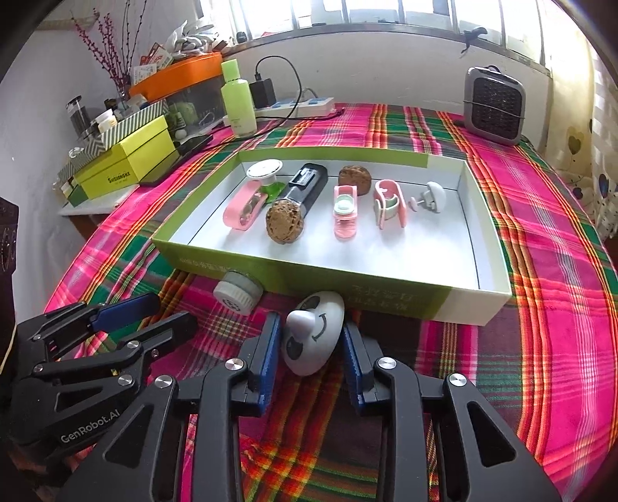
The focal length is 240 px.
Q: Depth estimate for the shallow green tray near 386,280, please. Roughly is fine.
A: approximately 0.11m
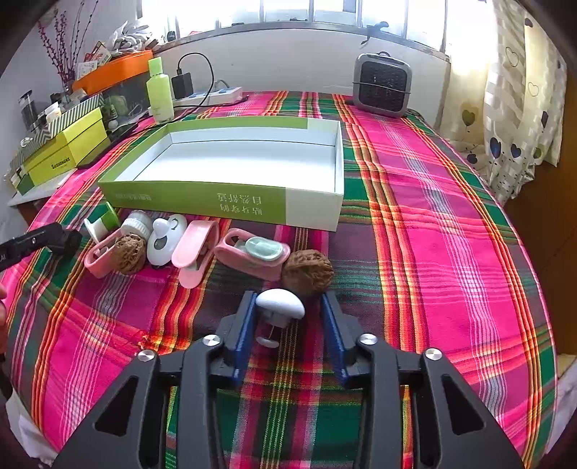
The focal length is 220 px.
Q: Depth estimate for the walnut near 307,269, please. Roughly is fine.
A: approximately 0.12m
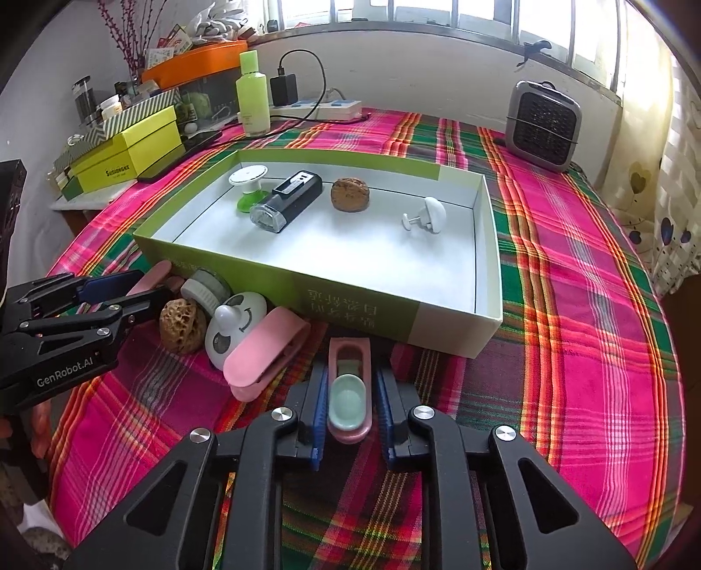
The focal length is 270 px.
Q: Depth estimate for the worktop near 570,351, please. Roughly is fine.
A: approximately 0.12m
